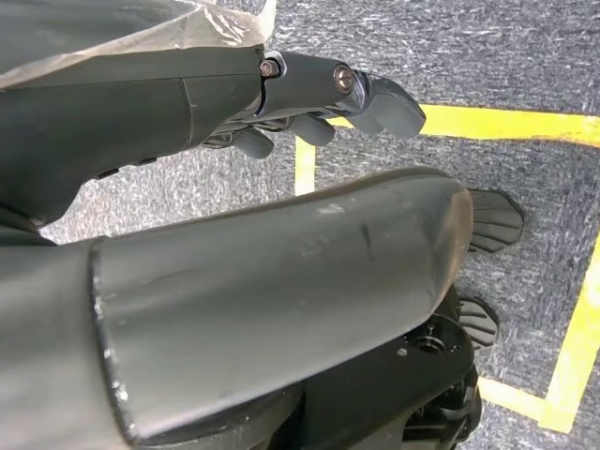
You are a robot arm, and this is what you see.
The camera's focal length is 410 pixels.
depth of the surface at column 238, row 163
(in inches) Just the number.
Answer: 32.7
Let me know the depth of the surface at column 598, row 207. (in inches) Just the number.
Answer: 19.4
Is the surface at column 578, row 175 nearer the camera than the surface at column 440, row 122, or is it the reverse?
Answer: surface at column 578, row 175
